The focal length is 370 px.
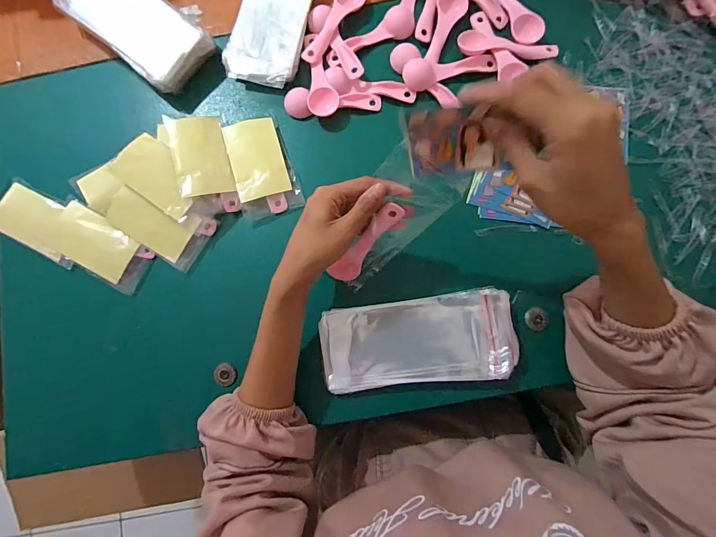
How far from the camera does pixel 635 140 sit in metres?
0.411

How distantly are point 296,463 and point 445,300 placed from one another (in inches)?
8.49

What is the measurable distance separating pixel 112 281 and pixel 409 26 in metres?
0.458

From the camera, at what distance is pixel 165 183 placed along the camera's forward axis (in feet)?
1.319

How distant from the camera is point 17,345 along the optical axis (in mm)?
409

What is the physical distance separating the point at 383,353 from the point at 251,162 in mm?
263

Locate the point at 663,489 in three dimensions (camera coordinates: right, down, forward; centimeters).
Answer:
(21.9, 15.9, 26.4)

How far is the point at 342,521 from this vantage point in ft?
1.096

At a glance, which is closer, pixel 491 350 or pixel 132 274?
pixel 491 350

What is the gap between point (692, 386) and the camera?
0.271 meters

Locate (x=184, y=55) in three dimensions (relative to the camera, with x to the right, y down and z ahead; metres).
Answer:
(-0.200, -0.246, 0.424)

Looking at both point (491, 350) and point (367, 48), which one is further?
point (367, 48)

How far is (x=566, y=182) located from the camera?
0.226 meters

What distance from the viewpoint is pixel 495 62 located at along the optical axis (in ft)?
1.389

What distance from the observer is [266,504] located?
1.024ft

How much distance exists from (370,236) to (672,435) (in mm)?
288

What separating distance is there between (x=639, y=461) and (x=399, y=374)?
0.667ft

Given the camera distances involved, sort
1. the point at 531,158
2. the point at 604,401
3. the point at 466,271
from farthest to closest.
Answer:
1. the point at 466,271
2. the point at 604,401
3. the point at 531,158

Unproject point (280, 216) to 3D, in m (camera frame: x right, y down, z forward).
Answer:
(-0.090, -0.060, 0.431)

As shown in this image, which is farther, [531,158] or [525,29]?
[525,29]

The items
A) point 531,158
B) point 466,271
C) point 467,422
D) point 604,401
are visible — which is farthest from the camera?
point 467,422

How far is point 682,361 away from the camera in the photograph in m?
0.263

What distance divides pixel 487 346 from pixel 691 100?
0.359 meters
